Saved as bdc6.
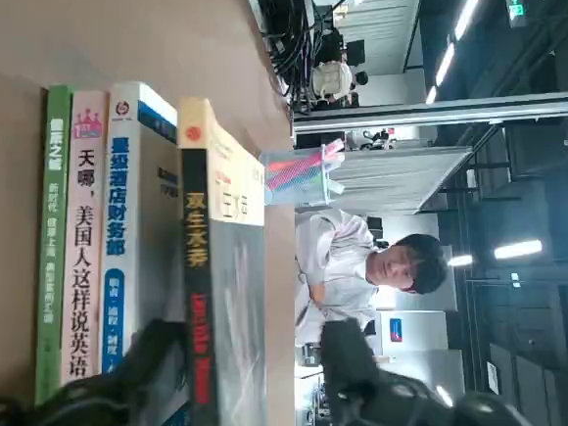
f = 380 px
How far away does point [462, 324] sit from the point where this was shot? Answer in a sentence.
Along the camera's viewing axis, point [462, 324] is 614cm out.
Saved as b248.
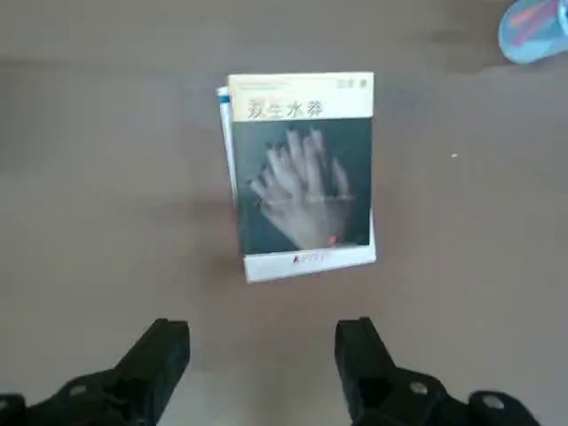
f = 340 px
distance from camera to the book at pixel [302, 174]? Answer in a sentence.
The book at pixel [302, 174] appears at a camera distance of 41cm.
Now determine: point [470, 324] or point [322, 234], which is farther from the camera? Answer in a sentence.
Of point [470, 324] and point [322, 234], the more distant from the viewpoint is point [470, 324].
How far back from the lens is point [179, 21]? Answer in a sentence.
Looking through the camera, point [179, 21] is about 41cm away.
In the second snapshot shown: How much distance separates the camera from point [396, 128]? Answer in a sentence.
Looking through the camera, point [396, 128] is about 47cm away.
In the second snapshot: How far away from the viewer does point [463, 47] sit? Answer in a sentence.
From the lens, point [463, 47] is about 46cm away.
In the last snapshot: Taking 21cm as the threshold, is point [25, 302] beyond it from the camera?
yes
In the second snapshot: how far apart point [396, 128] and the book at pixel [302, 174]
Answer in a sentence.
The distance of point [396, 128] from the book at pixel [302, 174] is about 16cm.
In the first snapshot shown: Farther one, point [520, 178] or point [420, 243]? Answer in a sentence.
Between point [420, 243] and point [520, 178], the one that lies farther from the camera is point [520, 178].
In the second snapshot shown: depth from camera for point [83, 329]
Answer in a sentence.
The camera's distance to point [83, 329] comes out to 47cm.
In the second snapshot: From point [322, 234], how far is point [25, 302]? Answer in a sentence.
Going straight from point [322, 234] to point [25, 302] covers 40cm.
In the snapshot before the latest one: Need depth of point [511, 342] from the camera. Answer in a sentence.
Point [511, 342] sits 545cm from the camera.
